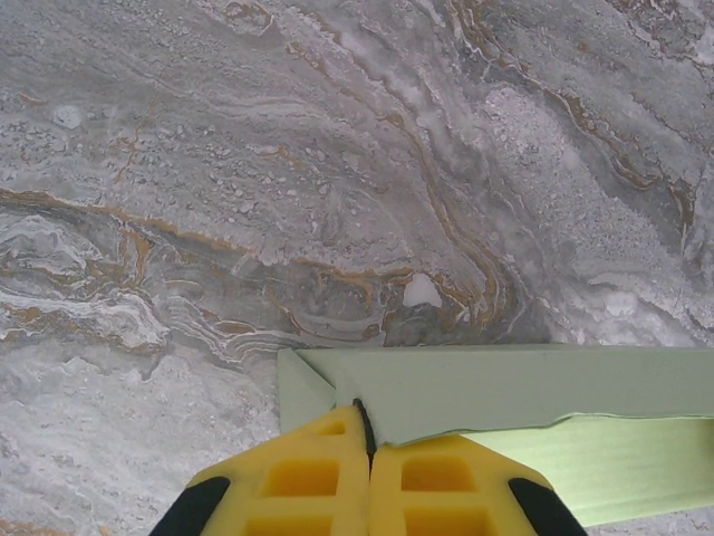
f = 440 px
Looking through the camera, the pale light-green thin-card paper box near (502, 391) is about 88 millimeters away.
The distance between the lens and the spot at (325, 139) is 218 millimeters.
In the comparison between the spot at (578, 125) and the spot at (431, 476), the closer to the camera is the spot at (431, 476).
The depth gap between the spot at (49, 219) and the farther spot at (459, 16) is 65 millimeters.
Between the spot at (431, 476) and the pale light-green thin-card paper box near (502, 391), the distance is 25 millimeters.
